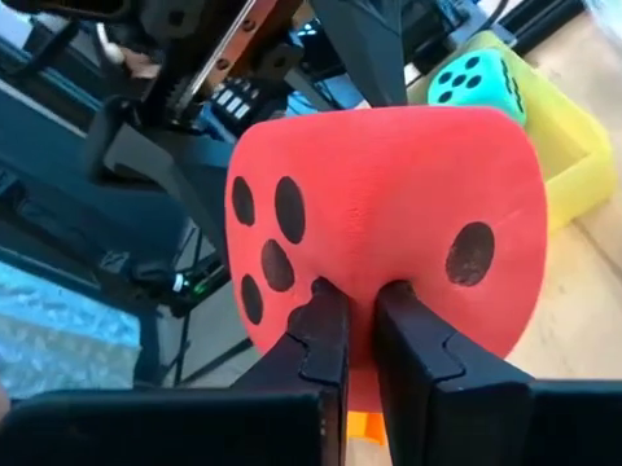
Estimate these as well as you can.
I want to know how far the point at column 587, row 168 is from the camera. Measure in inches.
12
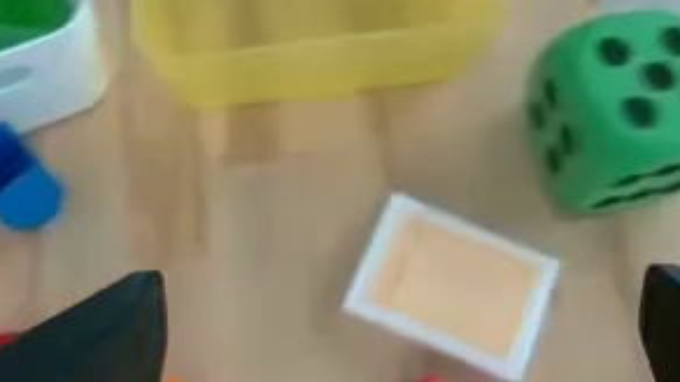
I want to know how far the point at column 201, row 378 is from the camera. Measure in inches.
15
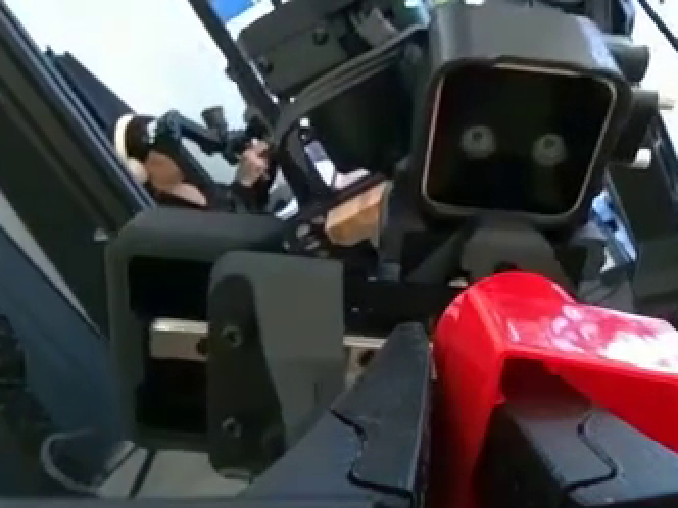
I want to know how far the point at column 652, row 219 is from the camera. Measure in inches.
23
